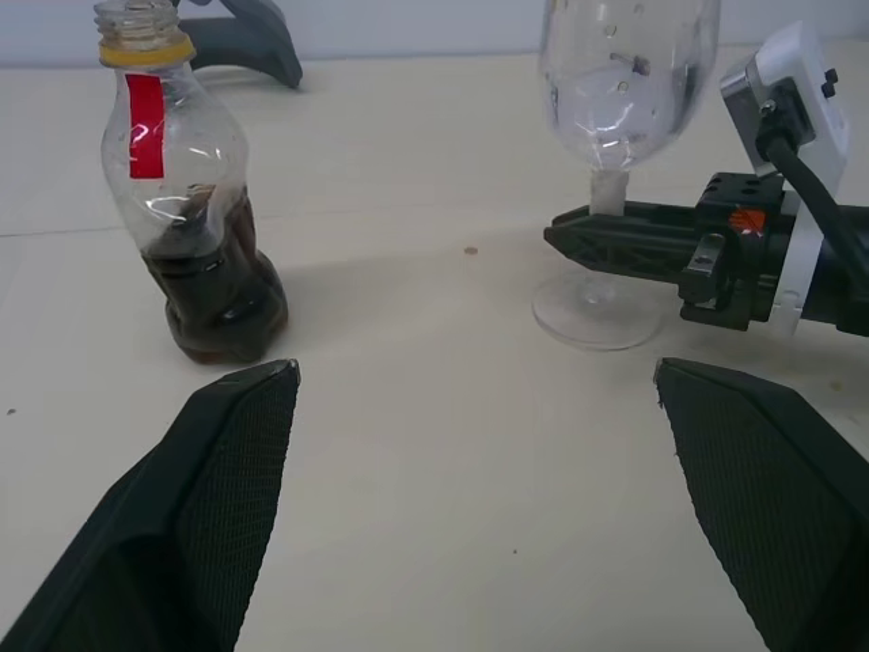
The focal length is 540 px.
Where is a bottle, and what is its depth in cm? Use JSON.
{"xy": [173, 146], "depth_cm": 20.3}
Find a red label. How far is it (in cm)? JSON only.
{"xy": [145, 91], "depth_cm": 19.4}
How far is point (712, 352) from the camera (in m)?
0.276
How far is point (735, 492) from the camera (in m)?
0.077
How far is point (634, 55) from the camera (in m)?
0.199
